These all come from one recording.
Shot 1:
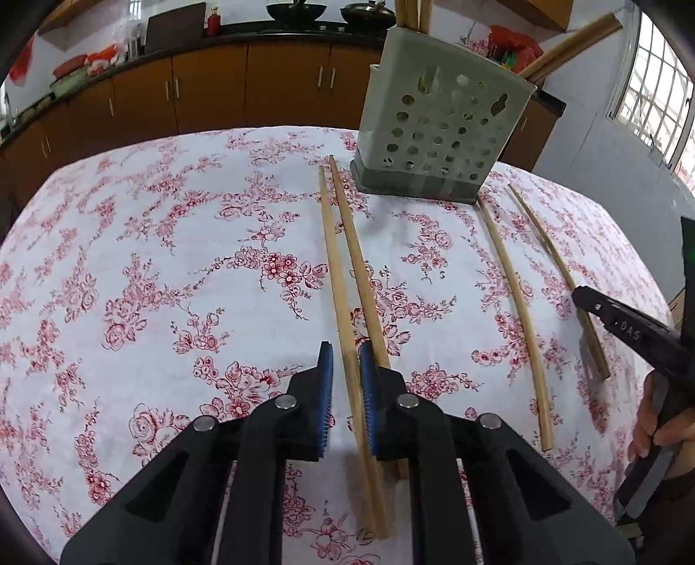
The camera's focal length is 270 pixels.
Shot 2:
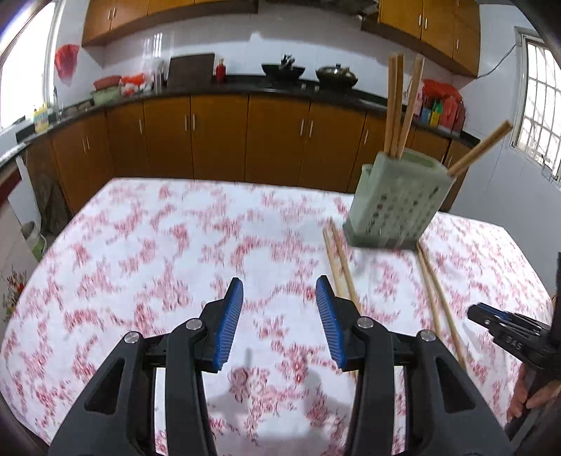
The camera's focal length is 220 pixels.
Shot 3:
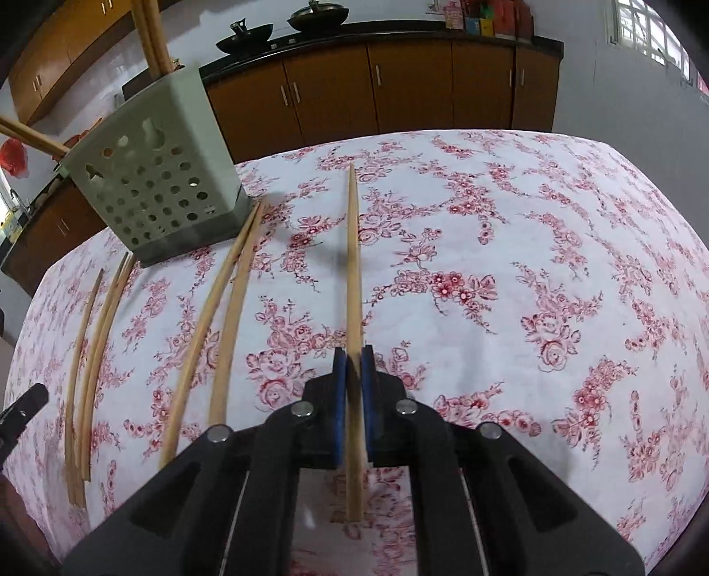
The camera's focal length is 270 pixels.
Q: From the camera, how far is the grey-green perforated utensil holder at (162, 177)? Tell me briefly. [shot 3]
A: Close to 15.2 centimetres.
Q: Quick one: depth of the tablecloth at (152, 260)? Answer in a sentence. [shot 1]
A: I'd say 14.6 centimetres.
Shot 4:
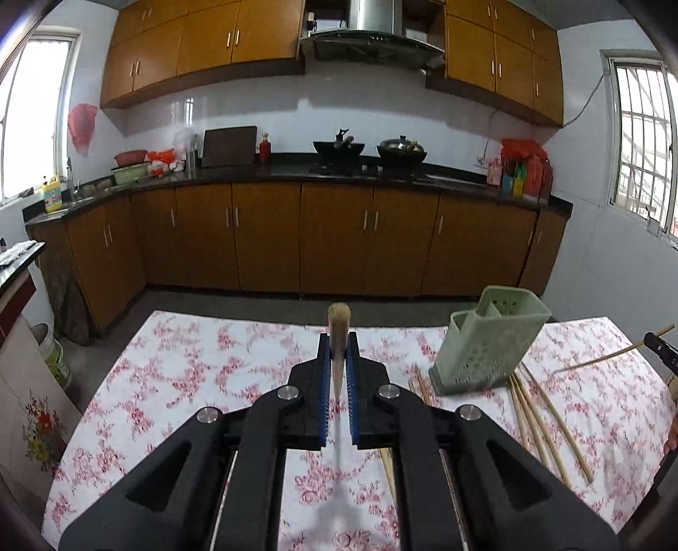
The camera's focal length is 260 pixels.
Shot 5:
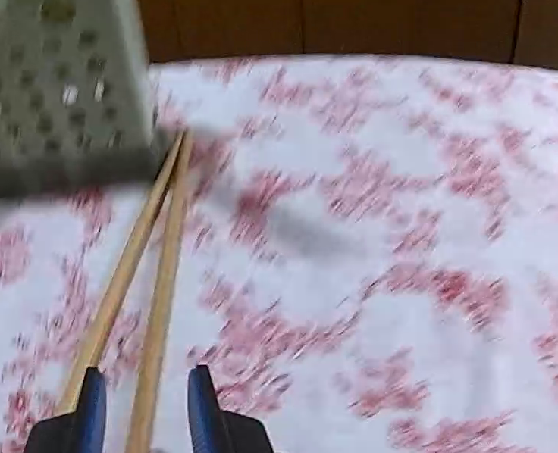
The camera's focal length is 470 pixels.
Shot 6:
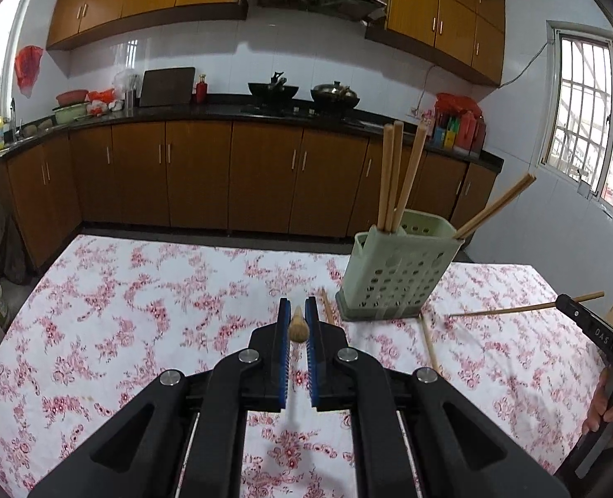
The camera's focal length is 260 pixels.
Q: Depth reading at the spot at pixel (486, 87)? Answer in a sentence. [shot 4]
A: It's roughly 116.7 centimetres from the lens.
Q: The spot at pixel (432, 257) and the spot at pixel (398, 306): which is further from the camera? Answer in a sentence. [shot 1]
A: The spot at pixel (432, 257) is the more distant one.
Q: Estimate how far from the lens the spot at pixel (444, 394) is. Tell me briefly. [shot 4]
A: Depth: 31.7 centimetres.
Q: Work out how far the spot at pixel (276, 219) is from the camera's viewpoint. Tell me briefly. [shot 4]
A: Somewhere near 136.6 centimetres.
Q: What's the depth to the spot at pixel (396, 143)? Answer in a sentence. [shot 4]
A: The depth is 140.5 centimetres.
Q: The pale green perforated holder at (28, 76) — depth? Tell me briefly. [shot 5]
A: Around 19.6 centimetres.
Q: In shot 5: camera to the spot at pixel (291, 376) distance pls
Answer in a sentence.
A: The depth is 17.0 centimetres.
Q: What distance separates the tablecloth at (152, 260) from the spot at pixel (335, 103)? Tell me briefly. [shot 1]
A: Around 130.0 centimetres.
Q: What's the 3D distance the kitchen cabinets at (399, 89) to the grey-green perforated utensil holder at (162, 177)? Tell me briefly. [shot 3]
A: About 129.6 centimetres.
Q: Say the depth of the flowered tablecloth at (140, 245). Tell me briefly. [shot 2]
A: Maybe 25.4 centimetres.
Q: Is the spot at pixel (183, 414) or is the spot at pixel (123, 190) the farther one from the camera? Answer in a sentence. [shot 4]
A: The spot at pixel (123, 190) is the farther one.
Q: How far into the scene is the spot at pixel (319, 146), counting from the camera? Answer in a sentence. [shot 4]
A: The camera is 140.2 centimetres from the spot at pixel (319, 146).
